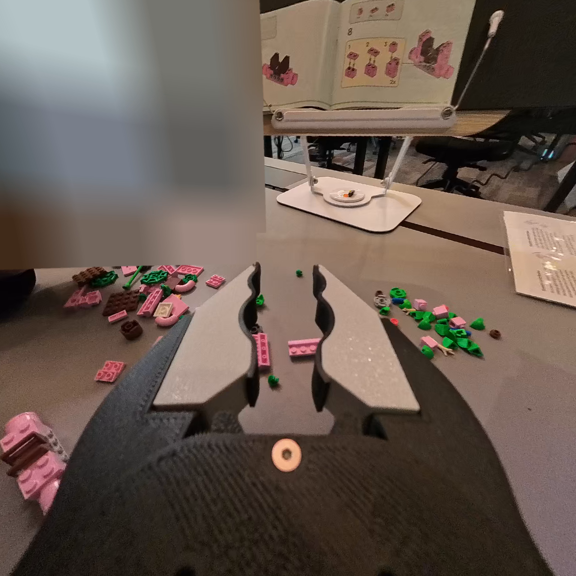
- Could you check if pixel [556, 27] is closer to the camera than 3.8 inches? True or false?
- false
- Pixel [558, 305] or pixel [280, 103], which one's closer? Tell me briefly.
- Pixel [558, 305].
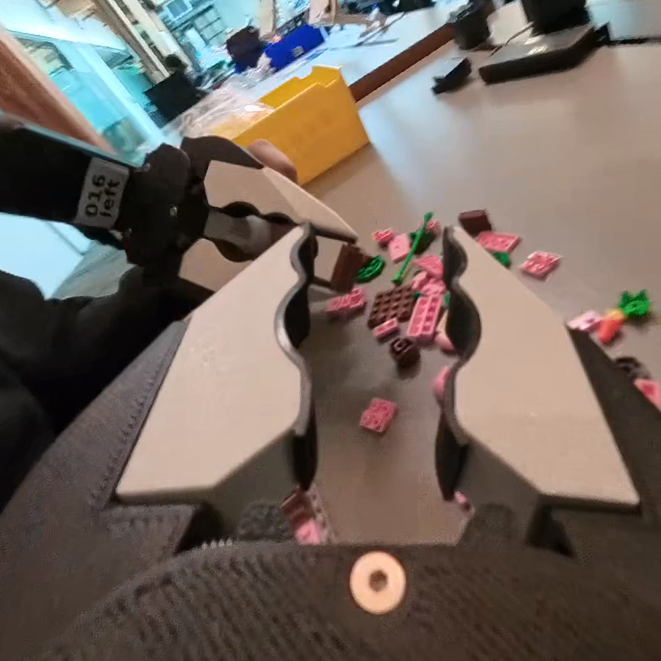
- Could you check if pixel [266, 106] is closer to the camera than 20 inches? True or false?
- false
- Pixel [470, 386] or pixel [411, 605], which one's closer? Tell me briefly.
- Pixel [411, 605].
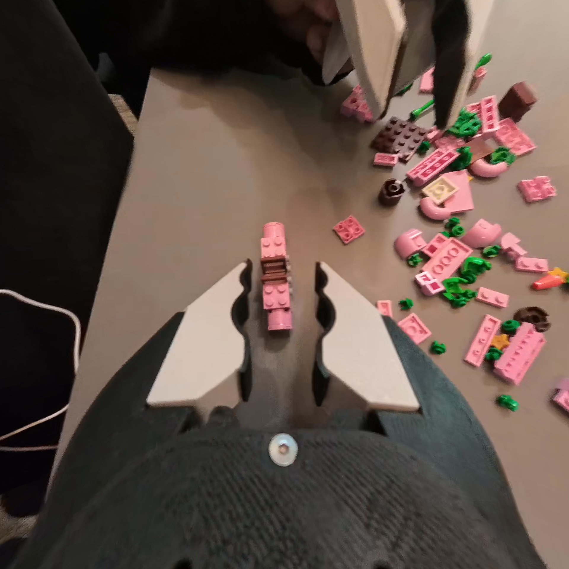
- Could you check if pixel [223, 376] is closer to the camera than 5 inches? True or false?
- true
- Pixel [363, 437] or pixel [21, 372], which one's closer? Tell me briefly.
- Pixel [363, 437].
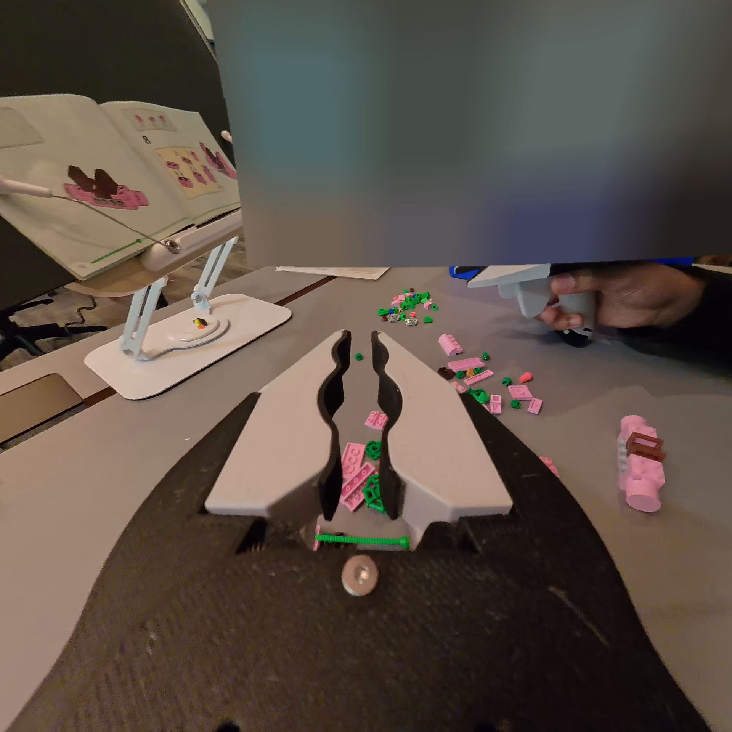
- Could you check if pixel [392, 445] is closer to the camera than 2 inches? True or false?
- false
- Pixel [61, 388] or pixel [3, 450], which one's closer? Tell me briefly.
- Pixel [3, 450].
